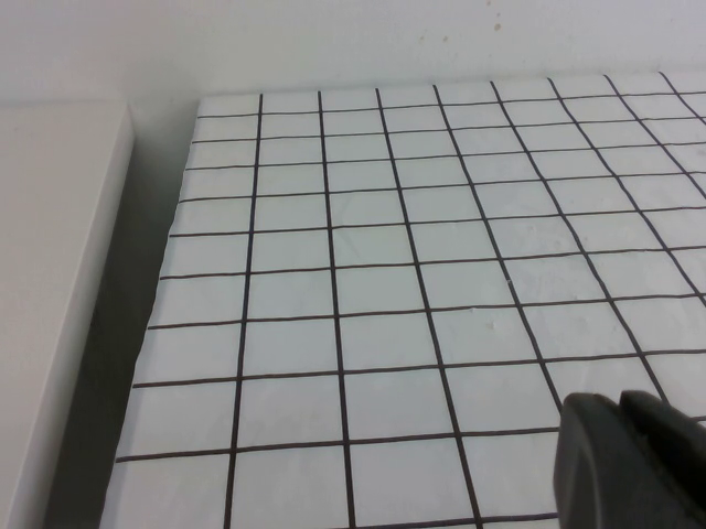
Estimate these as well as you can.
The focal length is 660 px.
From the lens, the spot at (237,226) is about 444mm away.
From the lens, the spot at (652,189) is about 466mm away.
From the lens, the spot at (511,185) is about 475mm away.
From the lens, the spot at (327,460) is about 300mm away.
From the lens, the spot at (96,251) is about 440mm away.
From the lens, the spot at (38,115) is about 576mm away.
